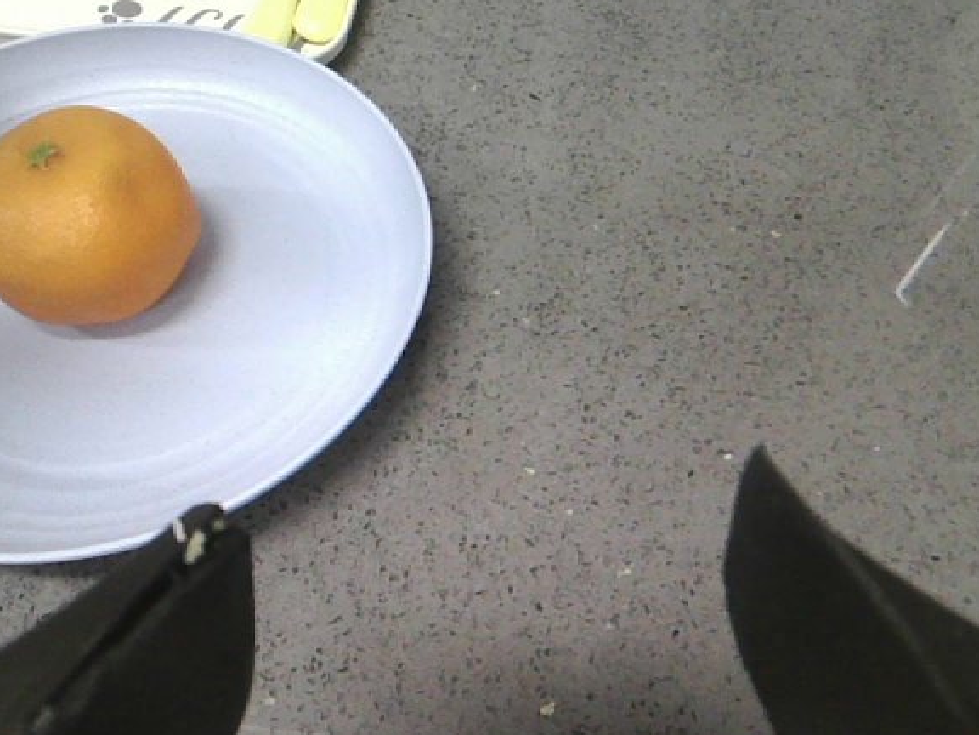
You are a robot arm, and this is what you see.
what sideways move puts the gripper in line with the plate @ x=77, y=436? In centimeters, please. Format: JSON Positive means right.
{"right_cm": -13.4}
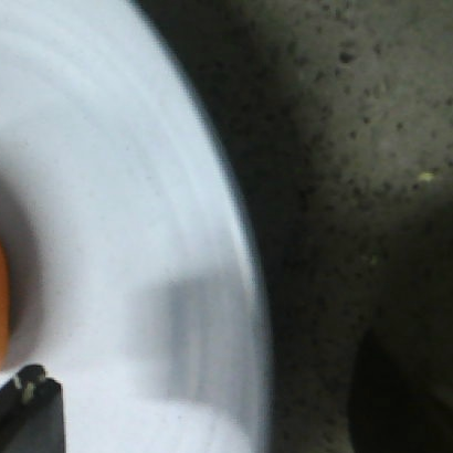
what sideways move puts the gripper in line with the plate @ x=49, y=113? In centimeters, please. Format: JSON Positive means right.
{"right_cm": -4.3}
